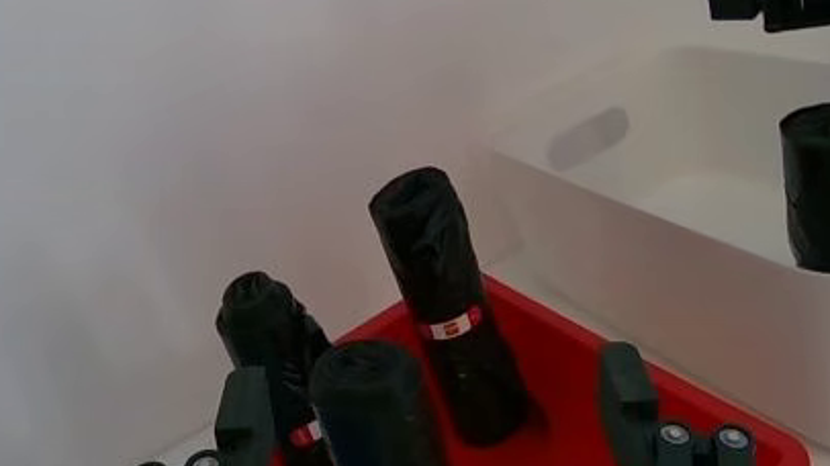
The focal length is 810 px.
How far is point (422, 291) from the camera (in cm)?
40.5
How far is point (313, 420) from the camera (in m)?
0.369
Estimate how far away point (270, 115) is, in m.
0.528
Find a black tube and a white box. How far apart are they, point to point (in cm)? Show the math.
Black tube: pixel (371, 399), depth ≈ 27.3 cm
White box: pixel (638, 184), depth ≈ 62.8 cm
Gap across the image ≈ 20.0 cm
Depth gap = 62.8 - 27.3 = 35.5 cm
Straight-line distance = sqrt(gap across the image^2 + depth gap^2) = sqrt(20.0^2 + 35.5^2) = 40.7 cm
